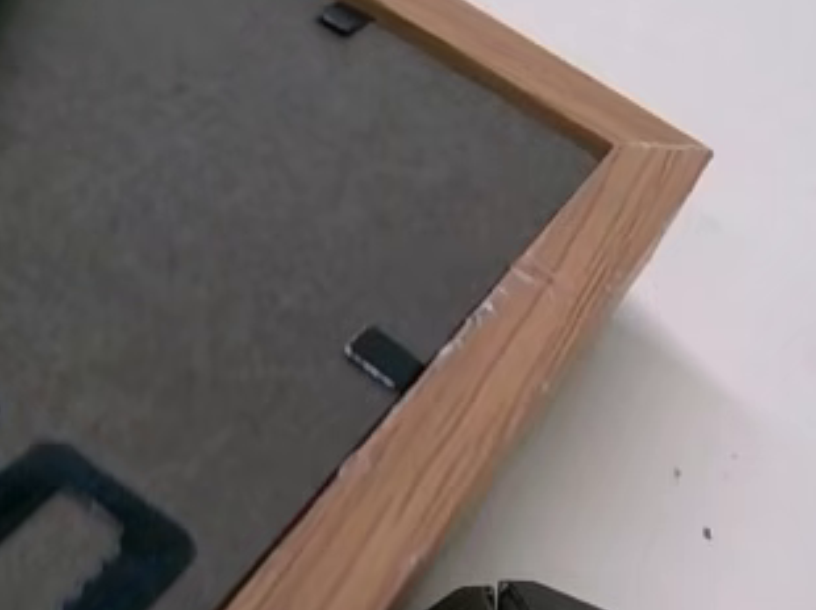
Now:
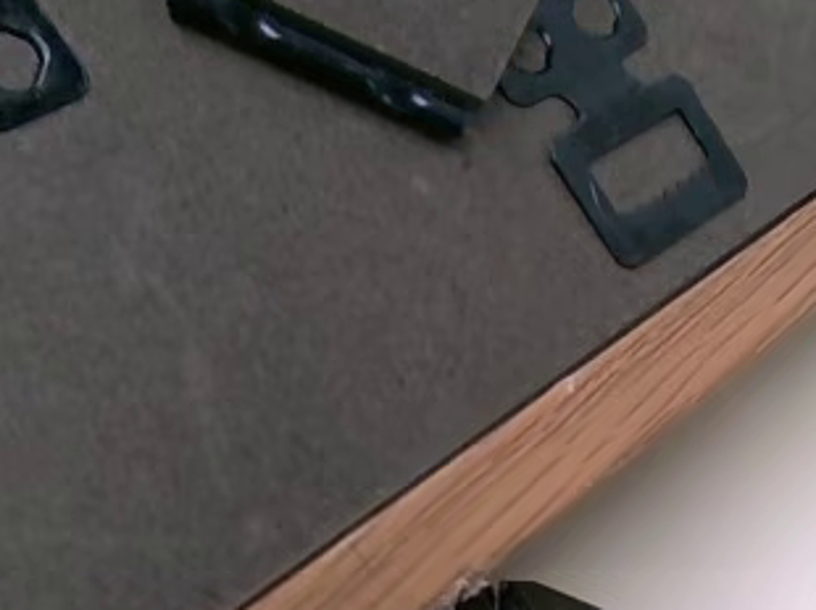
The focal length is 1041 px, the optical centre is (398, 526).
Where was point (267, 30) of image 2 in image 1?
out of view
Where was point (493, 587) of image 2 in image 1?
on the gripper
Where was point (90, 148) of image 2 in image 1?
out of view
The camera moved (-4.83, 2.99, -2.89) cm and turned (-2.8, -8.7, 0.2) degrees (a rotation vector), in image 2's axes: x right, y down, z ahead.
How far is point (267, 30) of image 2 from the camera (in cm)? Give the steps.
In image 1: out of view, so can't triangulate
Depth by eye ≈ 9.5 cm
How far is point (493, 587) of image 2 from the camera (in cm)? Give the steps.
In image 1: it moves with the camera, so can't triangulate
Depth by eye ≈ 9.0 cm
